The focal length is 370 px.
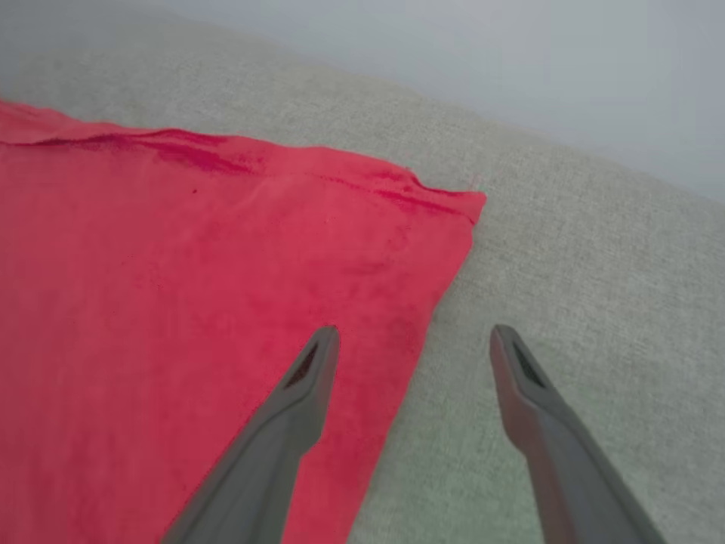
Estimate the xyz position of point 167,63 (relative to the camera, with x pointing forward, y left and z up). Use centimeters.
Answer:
(27.6, 13.8, 14.8)

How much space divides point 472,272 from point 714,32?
25.0 centimetres

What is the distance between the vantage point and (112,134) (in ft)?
0.794

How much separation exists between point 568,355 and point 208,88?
0.276 m

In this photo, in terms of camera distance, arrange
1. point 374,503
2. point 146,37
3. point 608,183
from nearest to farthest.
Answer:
point 374,503
point 608,183
point 146,37

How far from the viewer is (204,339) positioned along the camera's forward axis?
0.183 meters

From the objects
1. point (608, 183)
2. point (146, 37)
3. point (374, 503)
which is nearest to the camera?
point (374, 503)

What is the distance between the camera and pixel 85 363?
18.0 cm

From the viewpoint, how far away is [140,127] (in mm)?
248

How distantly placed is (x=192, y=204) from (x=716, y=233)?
0.310m

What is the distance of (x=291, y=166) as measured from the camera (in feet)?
0.742

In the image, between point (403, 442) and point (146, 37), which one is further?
point (146, 37)

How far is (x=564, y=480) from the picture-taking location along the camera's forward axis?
0.202 feet

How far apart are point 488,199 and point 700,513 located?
18.0 cm

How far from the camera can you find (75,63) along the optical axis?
0.281m

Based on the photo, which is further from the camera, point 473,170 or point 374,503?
point 473,170

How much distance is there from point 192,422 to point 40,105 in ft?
0.809

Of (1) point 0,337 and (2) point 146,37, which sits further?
(2) point 146,37

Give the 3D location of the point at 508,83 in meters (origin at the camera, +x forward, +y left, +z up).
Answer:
(0.337, -0.136, 0.177)

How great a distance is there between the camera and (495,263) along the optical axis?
195 millimetres

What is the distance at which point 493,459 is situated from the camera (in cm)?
15.8

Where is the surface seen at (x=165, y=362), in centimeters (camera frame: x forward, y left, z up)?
(17.8, 8.8, -4.1)

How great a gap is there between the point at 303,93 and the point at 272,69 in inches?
1.40
